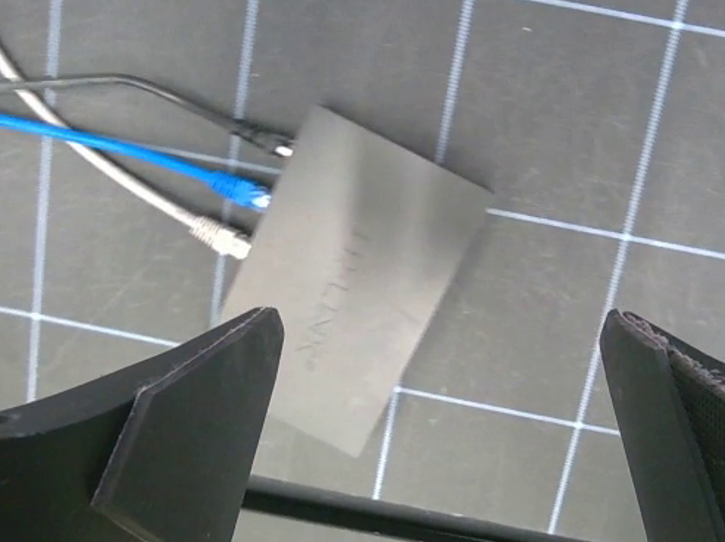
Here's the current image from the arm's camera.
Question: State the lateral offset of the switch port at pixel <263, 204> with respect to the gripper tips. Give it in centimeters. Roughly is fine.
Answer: 9 cm to the left.

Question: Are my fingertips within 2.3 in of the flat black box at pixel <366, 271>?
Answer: No

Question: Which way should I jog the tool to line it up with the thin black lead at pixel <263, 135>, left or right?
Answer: Pretty sure it's left.

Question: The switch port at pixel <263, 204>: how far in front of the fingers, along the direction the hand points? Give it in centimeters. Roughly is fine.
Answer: That'd be 12 cm.

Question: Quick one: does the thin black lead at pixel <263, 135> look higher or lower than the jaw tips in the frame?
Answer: In the frame, the thin black lead at pixel <263, 135> appears higher than the jaw tips.

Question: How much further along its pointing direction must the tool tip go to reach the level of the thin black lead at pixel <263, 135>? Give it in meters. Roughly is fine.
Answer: Roughly 0.16 m ahead of the tips.

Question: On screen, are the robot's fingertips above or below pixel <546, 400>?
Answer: In the picture, the robot's fingertips are above pixel <546, 400>.

